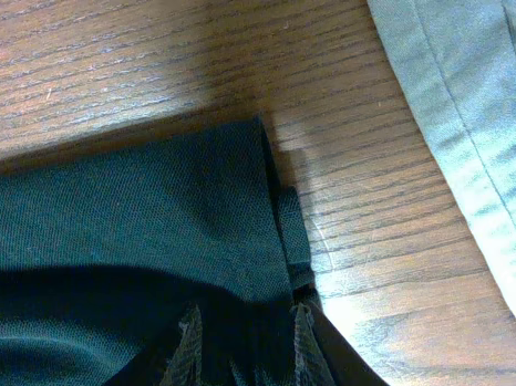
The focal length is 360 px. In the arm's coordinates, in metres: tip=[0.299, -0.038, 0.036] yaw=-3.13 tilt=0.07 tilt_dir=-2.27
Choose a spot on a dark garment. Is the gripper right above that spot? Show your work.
Dark garment: at (103, 271)
Going straight down, the gripper lands at: (244, 259)
Gap right in the image: about -0.053 m
Gap up in the image: about -0.008 m
Image right, in the arm's axes = (cos(yaw), sin(yaw)) = (cos(-3.13), sin(-3.13)) = (-1.000, -0.012)
Image up, in the arm's axes = (-sin(yaw), cos(yaw)) = (0.012, -1.000)
Move = gap right * image right + gap up * image up = -0.053 * (-1.000, -0.012) + (-0.008) * (0.012, -1.000) = (0.053, 0.009) m
Goal = tip + move = (0.299, -0.038) + (0.053, 0.009) = (0.352, -0.029) m
Length of the move = sqrt(0.053^2 + 0.009^2) = 0.054 m
Lined up (within 0.02 m)? 0.054 >= 0.02, so no
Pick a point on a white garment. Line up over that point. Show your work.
White garment: at (487, 55)
Going straight down, the gripper lands at: (244, 259)
Gap right in the image: about 0.075 m
Gap up in the image: about 0.067 m
Image right, in the arm's axes = (cos(yaw), sin(yaw)) = (cos(-3.13), sin(-3.13)) = (-1.000, -0.012)
Image up, in the arm's axes = (-sin(yaw), cos(yaw)) = (0.012, -1.000)
Move = gap right * image right + gap up * image up = 0.075 * (-1.000, -0.012) + 0.067 * (0.012, -1.000) = (-0.074, -0.068) m
Goal = tip + move = (0.299, -0.038) + (-0.074, -0.068) = (0.225, -0.106) m
Length of the move = sqrt((-0.074)^2 + (-0.068)^2) = 0.100 m
Lined up before moving (within 0.02 m)? 0.100 >= 0.02, so no
